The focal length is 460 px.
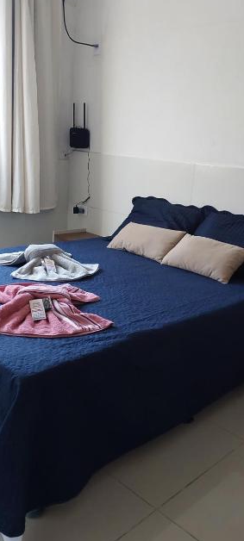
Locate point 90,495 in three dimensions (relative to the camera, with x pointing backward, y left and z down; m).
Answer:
(-1.60, 0.11, 0.80)

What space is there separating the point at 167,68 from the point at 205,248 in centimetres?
138

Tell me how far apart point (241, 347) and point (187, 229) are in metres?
0.99

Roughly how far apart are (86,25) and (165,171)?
4.80ft

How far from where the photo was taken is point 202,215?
117 inches

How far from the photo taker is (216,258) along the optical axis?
2.50 m

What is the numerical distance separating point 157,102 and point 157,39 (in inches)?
16.4

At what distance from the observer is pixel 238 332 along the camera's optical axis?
7.09ft

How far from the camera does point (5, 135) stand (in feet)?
11.2

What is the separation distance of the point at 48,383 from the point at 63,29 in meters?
3.30

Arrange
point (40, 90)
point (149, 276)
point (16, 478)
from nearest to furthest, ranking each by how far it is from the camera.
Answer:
point (16, 478), point (149, 276), point (40, 90)

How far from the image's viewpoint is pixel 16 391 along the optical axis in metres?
1.30

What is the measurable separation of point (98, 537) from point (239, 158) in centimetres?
221

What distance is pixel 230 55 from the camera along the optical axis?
2778 millimetres

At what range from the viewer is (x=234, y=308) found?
2125 millimetres

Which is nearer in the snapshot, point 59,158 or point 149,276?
point 149,276

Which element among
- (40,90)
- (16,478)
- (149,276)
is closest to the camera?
(16,478)

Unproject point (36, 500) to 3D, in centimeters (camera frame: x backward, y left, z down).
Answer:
(-137, 26, 70)

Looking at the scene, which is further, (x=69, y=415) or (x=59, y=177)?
(x=59, y=177)

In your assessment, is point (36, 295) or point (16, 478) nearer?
point (16, 478)

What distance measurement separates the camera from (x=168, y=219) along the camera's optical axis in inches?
119

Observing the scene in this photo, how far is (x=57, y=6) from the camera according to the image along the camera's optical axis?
3.60 metres

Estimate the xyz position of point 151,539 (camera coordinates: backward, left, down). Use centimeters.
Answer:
(-143, -9, 86)
